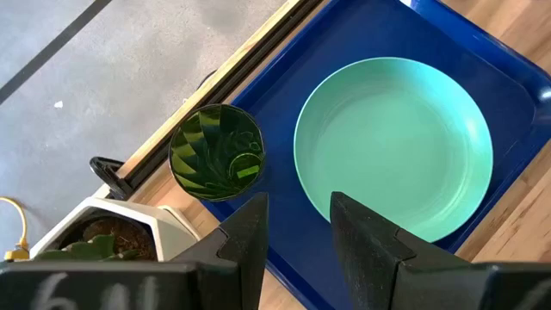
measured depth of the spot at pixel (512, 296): 1.4 inches.
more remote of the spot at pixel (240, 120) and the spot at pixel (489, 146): The spot at pixel (489, 146).
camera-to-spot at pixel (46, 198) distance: 52.4 inches.
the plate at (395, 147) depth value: 15.7 inches.
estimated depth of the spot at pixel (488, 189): 14.6 inches.
